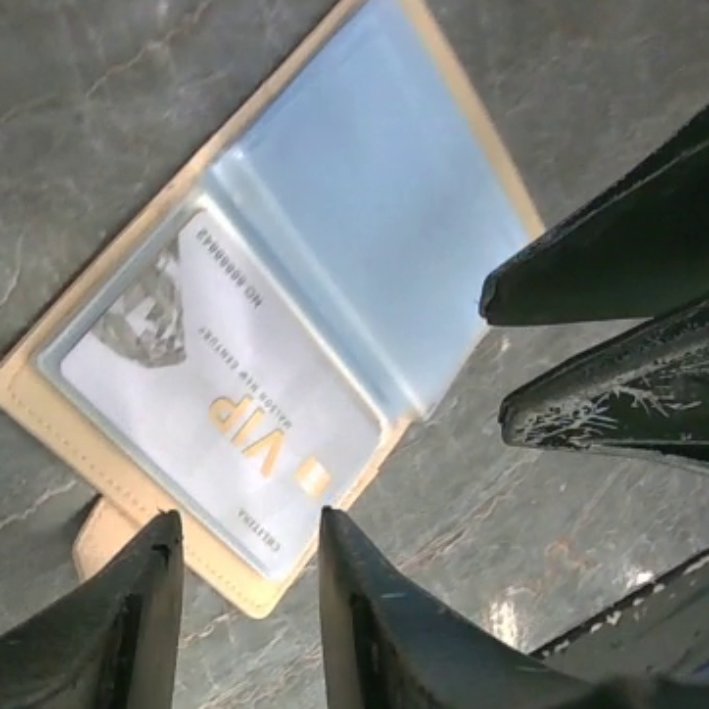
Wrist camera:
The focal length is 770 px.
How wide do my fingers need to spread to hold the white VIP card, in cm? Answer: 6.0
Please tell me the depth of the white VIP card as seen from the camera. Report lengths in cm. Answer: 19.6
